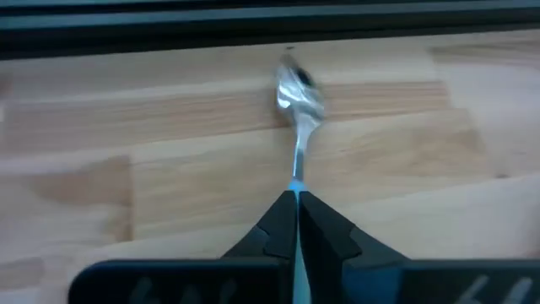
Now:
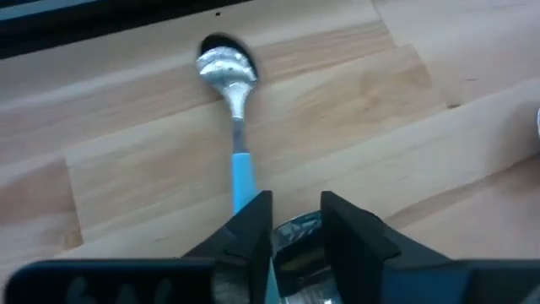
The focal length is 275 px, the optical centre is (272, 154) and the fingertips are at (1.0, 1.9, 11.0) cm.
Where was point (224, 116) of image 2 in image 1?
[289, 144]
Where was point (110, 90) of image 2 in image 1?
[183, 100]
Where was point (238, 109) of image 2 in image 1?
[302, 140]
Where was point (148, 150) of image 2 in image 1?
[210, 162]
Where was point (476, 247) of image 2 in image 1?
out of view
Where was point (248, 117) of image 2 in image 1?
[309, 150]
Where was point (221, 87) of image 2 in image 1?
[289, 116]
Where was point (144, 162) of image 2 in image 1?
[204, 173]
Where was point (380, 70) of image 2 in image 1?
[434, 128]
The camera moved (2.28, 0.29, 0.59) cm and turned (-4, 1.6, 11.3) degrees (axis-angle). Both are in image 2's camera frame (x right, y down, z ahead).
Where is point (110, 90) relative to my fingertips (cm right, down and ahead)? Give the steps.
Same point in image 1: (183, 100)
Lens distortion: small
Corrected for the turn = (183, 100) rotated by (4, -1.6, -11.3) degrees = (162, 99)
Parallax in x = 162 - 110 = 52 px
Pixels from centre = 162 - 272 = -110 px
Depth = (focal length × move right - pixels from centre × move ahead) / parallax = (275 × 2.28 - (-110) × 0.59) / 52 = (627 - (-64.9)) / 52 = 691.9 / 52 = 13.3 cm
Right of the camera = (x - centre x) × depth / focal length = (110 - 272) × 13.3 / 275 = -7.8 cm
Down from the camera = (y - centre y) × depth / focal length = (90 - 154) × 13.3 / 275 = -3.1 cm
From the fingertips = (right, down, depth) - fingertips = (-7.8, -3.1, 13.3) - (1.0, 1.9, 11.0) = (-8.8, -5.0, 2.3) cm
Between the fingers? no
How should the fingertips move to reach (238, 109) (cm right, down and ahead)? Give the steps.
Same point in image 1: (302, 140)
Lens distortion: small
Corrected for the turn = (302, 140) rotated by (4, -1.6, -11.3) degrees = (289, 116)
Parallax in x = 289 - 238 = 51 px
Pixels from centre = 289 - 272 = 17 px
Depth = (focal length × move right - pixels from centre × move ahead) / parallax = (275 × 2.28 - 17 × 0.59) / 51 = (627 - 10.03) / 51 = 616.97 / 51 = 12.1 cm
Right of the camera = (x - centre x) × depth / focal length = (238 - 272) × 12.1 / 275 = -1.5 cm
Down from the camera = (y - centre y) × depth / focal length = (109 - 154) × 12.1 / 275 = -2.0 cm
From the fingertips = (right, down, depth) - fingertips = (-1.5, -2.0, 12.1) - (1.0, 1.9, 11.0) = (-2.5, -3.9, 1.1) cm
Between the fingers? no
